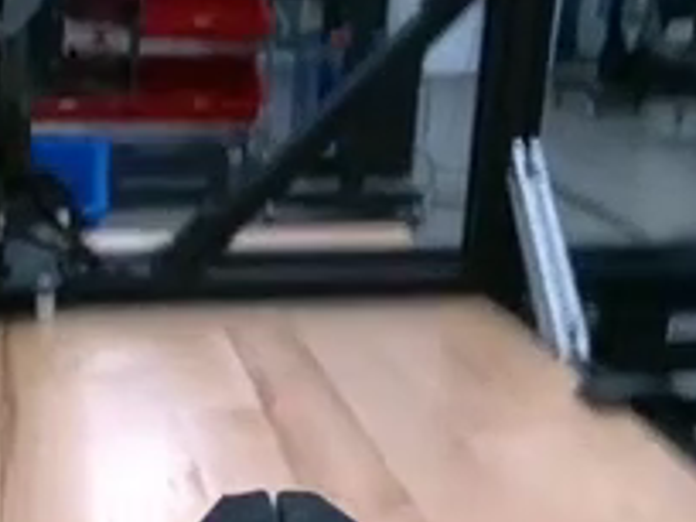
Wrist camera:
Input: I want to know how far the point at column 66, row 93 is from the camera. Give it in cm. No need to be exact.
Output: Close to 56 centimetres.
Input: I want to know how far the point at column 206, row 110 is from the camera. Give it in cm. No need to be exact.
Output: Close to 390 centimetres.
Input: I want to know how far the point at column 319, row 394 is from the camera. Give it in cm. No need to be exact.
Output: Close to 61 centimetres.
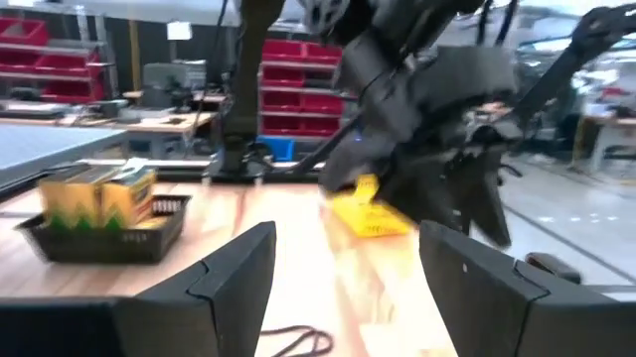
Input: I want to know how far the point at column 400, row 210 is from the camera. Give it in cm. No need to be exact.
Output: Close to 24 centimetres.
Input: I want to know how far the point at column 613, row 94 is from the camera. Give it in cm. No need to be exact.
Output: Close to 384 centimetres.
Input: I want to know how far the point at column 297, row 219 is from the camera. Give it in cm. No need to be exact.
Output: Close to 53 centimetres.
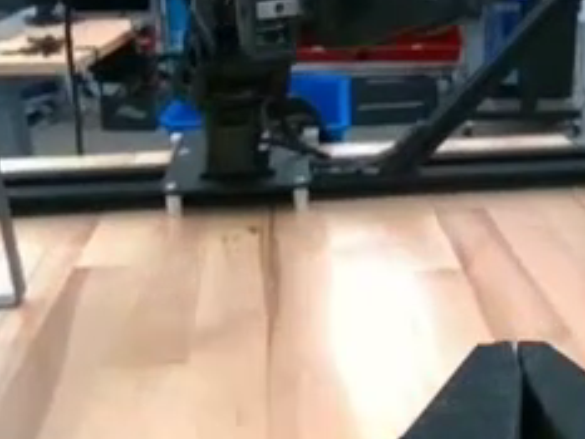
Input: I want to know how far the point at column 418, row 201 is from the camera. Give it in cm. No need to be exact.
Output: Close to 72 centimetres.
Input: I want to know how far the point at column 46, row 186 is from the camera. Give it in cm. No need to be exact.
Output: Close to 75 centimetres.
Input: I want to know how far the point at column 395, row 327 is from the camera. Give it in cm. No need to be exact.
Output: Close to 50 centimetres.
